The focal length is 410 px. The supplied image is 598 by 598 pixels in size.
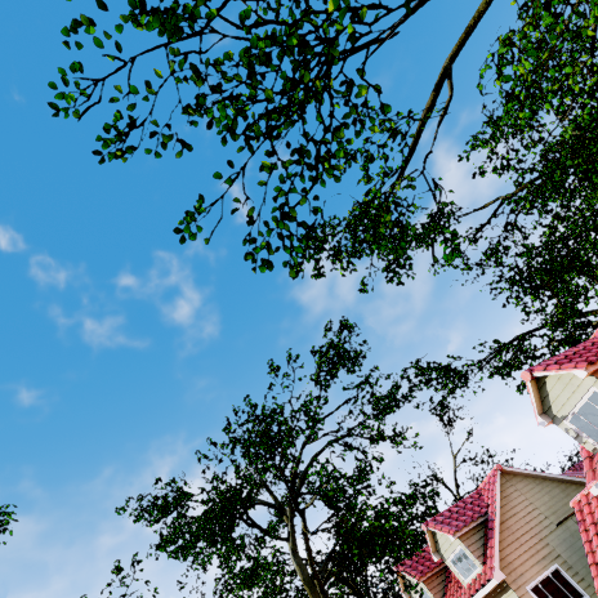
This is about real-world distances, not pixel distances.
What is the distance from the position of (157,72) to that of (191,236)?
2.88 metres

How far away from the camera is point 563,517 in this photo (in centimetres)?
1912

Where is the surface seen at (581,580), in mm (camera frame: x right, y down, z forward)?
(11140, 11314, 16895)

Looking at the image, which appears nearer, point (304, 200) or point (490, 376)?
point (304, 200)

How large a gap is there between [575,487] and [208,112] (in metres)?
23.5

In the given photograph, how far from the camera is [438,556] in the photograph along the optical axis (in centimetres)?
1916

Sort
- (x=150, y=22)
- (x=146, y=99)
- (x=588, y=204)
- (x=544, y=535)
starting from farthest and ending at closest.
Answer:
1. (x=588, y=204)
2. (x=544, y=535)
3. (x=146, y=99)
4. (x=150, y=22)

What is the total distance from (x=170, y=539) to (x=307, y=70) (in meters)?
31.8

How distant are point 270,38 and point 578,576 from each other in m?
21.7

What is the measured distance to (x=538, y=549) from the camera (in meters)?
17.7

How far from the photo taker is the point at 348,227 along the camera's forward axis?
55.3ft

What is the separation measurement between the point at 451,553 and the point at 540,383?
33.3 ft

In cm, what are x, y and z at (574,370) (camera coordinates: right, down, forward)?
(761, 209, 1241)

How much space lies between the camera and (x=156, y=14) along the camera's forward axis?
223 inches

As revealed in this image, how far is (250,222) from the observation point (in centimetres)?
718

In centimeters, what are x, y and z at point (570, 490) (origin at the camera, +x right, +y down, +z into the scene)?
(1266, 917, 2037)

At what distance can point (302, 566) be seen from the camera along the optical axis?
2983 cm

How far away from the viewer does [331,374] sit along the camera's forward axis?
36.8m

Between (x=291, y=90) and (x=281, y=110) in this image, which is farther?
(x=291, y=90)

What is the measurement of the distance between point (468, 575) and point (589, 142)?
66.4ft

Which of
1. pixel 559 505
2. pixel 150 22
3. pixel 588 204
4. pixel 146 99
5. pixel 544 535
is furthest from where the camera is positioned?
pixel 588 204

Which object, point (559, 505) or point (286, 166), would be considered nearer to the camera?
point (286, 166)

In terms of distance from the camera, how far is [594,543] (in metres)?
15.6
